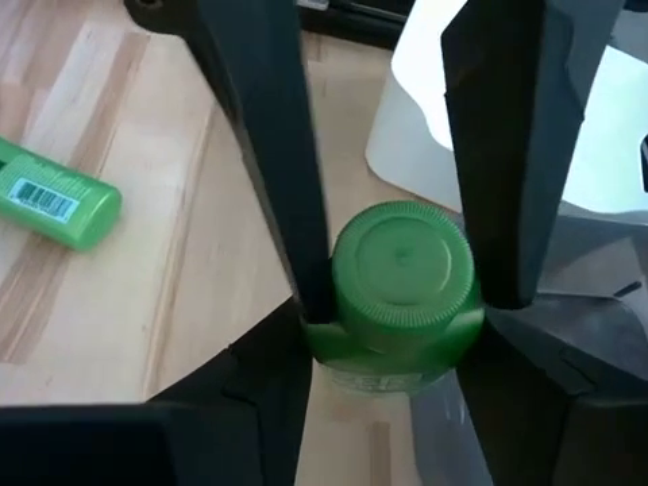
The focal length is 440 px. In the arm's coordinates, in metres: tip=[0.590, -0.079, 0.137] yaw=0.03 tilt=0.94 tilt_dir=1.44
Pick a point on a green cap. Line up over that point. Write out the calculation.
Green cap: pixel (402, 262)
Spot straight below the gripper: (391, 315)
Offset right in the image ~ -0.008 m, after correcting for the viewing angle (in raw pixels, the point is right of the landing spot)
Offset up in the image ~ -0.003 m
Image right, in the arm's axes = (cos(yaw), sin(yaw)) = (cos(0.03), sin(0.03)) = (1.000, 0.030)
Image up, in the arm's axes = (-sin(yaw), cos(yaw)) = (-0.030, 1.000)
Move = offset right * image right + offset up * image up = -0.008 * (1.000, 0.030) + (-0.003) * (-0.030, 1.000) = (-0.008, -0.003) m
New position = tip + move = (0.590, -0.079) + (-0.008, -0.003) = (0.582, -0.082) m
Length of the move = sqrt((-0.008)**2 + (-0.003)**2) = 0.009 m
Lined up to begin with (within 0.02 m)? 0.009 < 0.02, so yes
